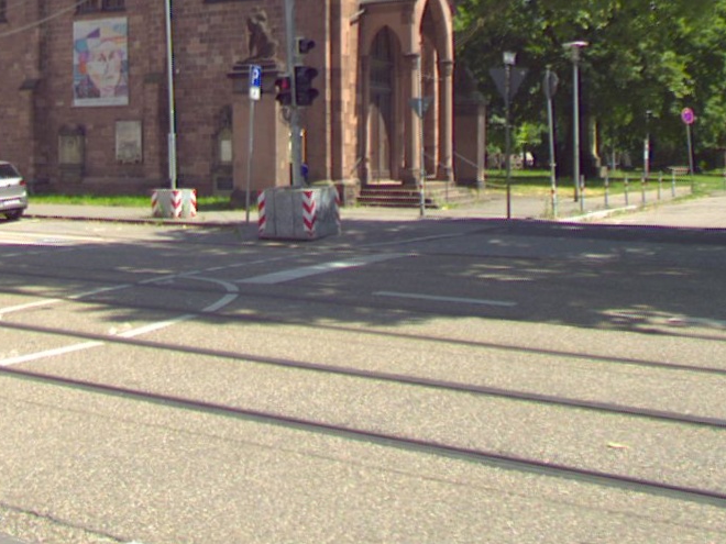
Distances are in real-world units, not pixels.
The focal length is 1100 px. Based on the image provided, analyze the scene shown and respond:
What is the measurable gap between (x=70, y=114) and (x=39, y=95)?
3.80 ft

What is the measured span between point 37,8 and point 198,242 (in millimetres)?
14056

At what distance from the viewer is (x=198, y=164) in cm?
3043

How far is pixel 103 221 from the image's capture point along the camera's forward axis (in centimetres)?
2468

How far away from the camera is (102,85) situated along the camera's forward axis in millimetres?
31435

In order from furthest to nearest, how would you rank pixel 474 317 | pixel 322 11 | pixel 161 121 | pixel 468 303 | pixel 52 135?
pixel 52 135, pixel 161 121, pixel 322 11, pixel 468 303, pixel 474 317

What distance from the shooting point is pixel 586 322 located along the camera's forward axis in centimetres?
1009

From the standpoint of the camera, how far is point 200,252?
18.6m

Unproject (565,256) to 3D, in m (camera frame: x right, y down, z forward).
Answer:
(3.02, -0.28, 17.76)

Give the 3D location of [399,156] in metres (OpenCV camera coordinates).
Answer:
(1.07, -3.40, 33.81)

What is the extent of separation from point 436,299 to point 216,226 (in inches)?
478

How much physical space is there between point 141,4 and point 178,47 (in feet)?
6.67

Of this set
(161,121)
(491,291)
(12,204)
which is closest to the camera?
(491,291)

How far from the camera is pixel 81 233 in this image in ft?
76.6

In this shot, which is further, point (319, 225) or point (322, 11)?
point (322, 11)

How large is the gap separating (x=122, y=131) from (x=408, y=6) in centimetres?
887

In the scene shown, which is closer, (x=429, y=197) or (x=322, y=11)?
(x=322, y=11)

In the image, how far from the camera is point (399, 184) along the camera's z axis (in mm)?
33782

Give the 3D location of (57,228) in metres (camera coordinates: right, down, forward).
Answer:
(-7.00, -0.91, 24.73)

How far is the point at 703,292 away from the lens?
41.9ft

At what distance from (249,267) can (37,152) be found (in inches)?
748

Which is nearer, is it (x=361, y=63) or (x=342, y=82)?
(x=342, y=82)

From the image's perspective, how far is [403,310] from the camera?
10669 millimetres
